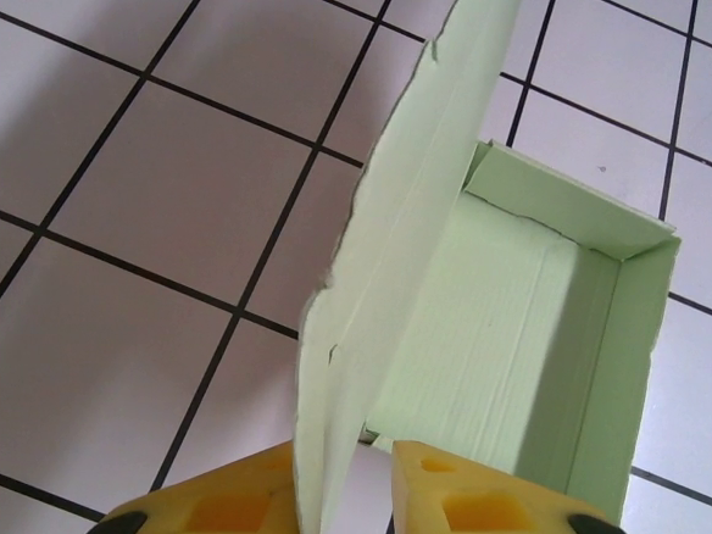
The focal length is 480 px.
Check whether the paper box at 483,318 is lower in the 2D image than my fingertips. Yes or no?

No

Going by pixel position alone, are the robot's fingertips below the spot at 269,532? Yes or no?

No

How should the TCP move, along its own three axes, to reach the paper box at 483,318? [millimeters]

Right: 66 mm / down: 51 mm / forward: 145 mm

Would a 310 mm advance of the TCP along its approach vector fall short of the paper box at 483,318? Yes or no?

No

